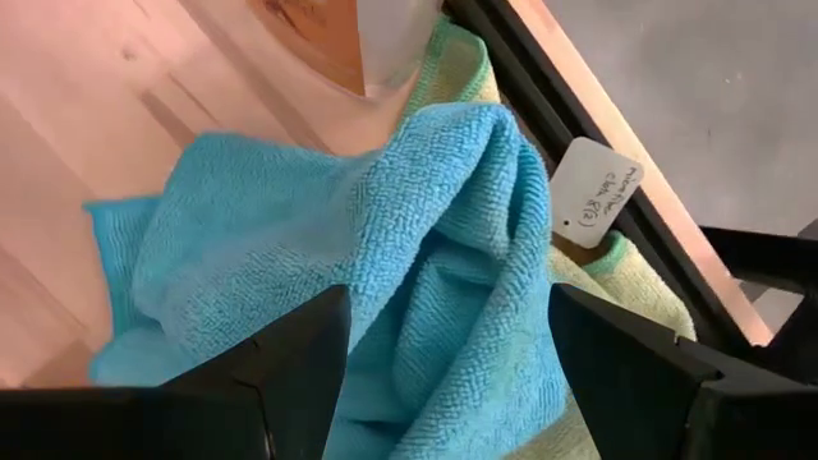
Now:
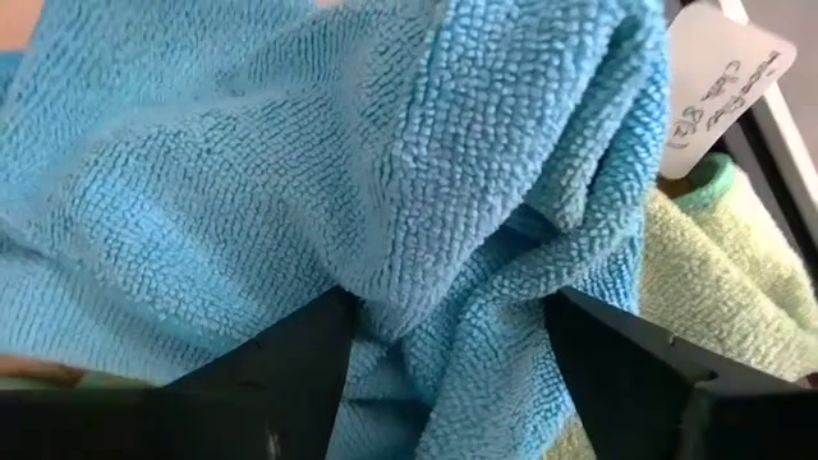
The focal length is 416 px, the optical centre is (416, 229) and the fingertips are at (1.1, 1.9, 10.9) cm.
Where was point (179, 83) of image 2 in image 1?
[250, 213]
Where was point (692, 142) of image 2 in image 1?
[596, 223]
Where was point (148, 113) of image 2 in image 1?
[229, 233]
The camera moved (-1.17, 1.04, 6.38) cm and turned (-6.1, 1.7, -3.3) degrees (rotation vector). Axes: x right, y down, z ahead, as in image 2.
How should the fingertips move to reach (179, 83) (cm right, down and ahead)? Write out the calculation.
Match in image 1: (250, 213)
Lens distortion: small
Without the rotation = (250, 213) rotated by (6.1, -1.7, 3.3) degrees = (236, 158)
Parallax in y = 158 - 83 = 75 px
Pixels from centre = 158 - 229 = -71 px
Depth = (focal length * move down - pixels from centre * move ahead) / parallax = (416 * 1.04 - (-71) * 6.38) / 75 = (432.64 - (-452.98)) / 75 = 885.62 / 75 = 11.8 cm
Right of the camera = (x - centre x) * depth / focal length = (179 - 416) * 11.8 / 416 = -6.7 cm
Down from the camera = (y - centre y) * depth / focal length = (83 - 229) * 11.8 / 416 = -4.1 cm
From the fingertips = (right, down, depth) - fingertips = (-6.7, -4.1, 11.8) - (1.1, 1.9, 10.9) = (-7.8, -6.0, 0.9) cm
If I closed now, would that point be between the fingertips? no
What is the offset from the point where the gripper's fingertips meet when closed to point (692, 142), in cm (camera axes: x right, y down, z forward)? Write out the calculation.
Match in image 1: (596, 223)
Lens distortion: small
Without the rotation = (596, 223) rotated by (6.1, -1.7, 3.3) degrees = (584, 189)
Parallax in x = 584 - 692 = -108 px
Pixels from centre = 584 - 416 = 168 px
Depth = (focal length * move right - pixels from centre * move ahead) / parallax = (416 * (-1.17) - 168 * 6.38) / (-108) = (-486.72 - 1071.84) / (-108) = -1558.56 / (-108) = 14.4 cm
Right of the camera ~ 9.7 cm
Down from the camera ~ -3.1 cm
From the fingertips = (right, down, depth) - fingertips = (9.7, -3.1, 14.4) - (1.1, 1.9, 10.9) = (8.6, -5.0, 3.5) cm
If I closed now, would that point be between the fingertips? no
